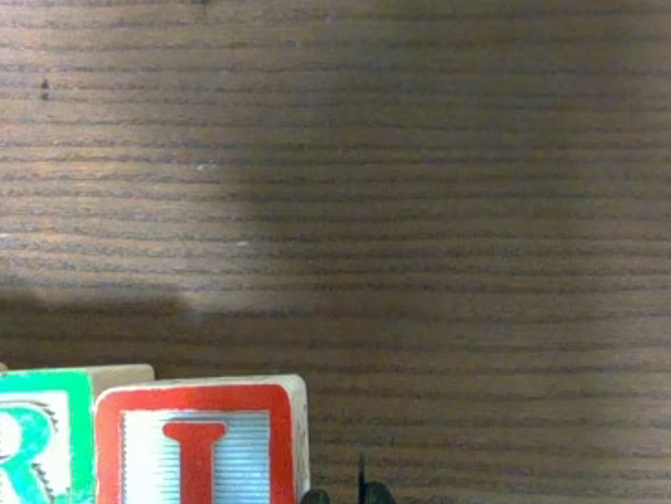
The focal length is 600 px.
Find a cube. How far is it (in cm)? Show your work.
Pixel: (201, 438)
Endpoints: (99, 484), (308, 479)
Apparent span = √((308 − 99)² + (484 − 479)²) = 209 px
Real span ≈ 3.1 cm
Depth = focal length × real span ÷ apparent span = 600 × 3.1 ÷ 209 = 8.9 cm
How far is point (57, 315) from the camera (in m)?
0.121
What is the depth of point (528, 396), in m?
0.118
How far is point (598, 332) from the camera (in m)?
0.118
